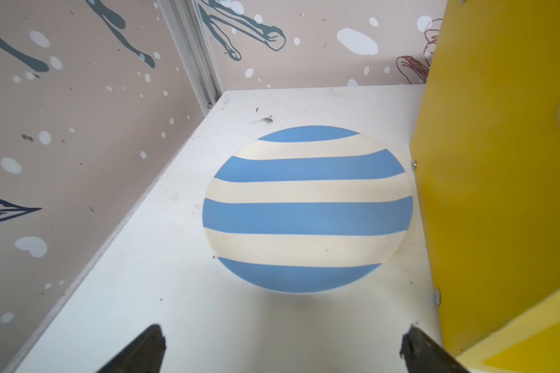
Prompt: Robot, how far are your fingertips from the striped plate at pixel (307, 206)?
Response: approx. 15 cm

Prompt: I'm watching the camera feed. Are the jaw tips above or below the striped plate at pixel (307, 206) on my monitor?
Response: below

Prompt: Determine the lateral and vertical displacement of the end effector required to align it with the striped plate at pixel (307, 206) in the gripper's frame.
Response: right: 2 cm; down: 3 cm

